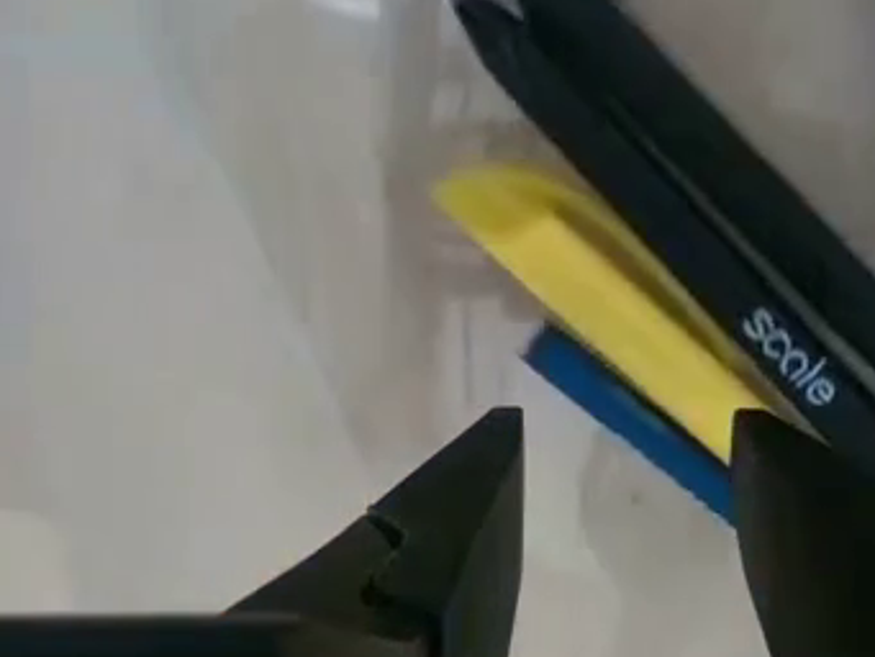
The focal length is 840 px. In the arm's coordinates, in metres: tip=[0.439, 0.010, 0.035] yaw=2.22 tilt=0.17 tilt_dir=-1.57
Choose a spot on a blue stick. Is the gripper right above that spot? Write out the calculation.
Blue stick: at (627, 427)
Spot straight below the gripper: (643, 382)
Offset right in the image ≈ -0.003 m
Offset up in the image ≈ -0.009 m
Image right, in the arm's axes = (cos(yaw), sin(yaw)) = (cos(2.22), sin(2.22)) = (-0.605, 0.797)
Image up, in the arm's axes = (-sin(yaw), cos(yaw)) = (-0.797, -0.605)
Move = offset right × image right + offset up × image up = -0.003 × (-0.605, 0.797) + (-0.009) × (-0.797, -0.605) = (0.009, 0.003) m
New position = tip + move = (0.439, 0.010) + (0.009, 0.003) = (0.448, 0.013) m
Distance to move = √(0.009² + 0.003²) = 0.009 m
Lined up (within 0.02 m)? 0.009 < 0.02, so yes
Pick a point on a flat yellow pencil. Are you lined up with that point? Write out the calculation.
Flat yellow pencil: at (578, 281)
Spot straight below the gripper: (643, 382)
Offset right in the image ≈ -0.010 m
Offset up in the image ≈ 0.016 m
Image right, in the arm's axes = (cos(yaw), sin(yaw)) = (cos(2.22), sin(2.22)) = (-0.605, 0.797)
Image up, in the arm's axes = (-sin(yaw), cos(yaw)) = (-0.797, -0.605)
Move = offset right × image right + offset up × image up = -0.010 × (-0.605, 0.797) + 0.016 × (-0.797, -0.605) = (-0.007, -0.018) m
New position = tip + move = (0.439, 0.010) + (-0.007, -0.018) = (0.432, -0.008) m
Distance to move = √((-0.007)² + (-0.018)²) = 0.019 m
Lined up (within 0.02 m)? 0.019 < 0.02, so yes
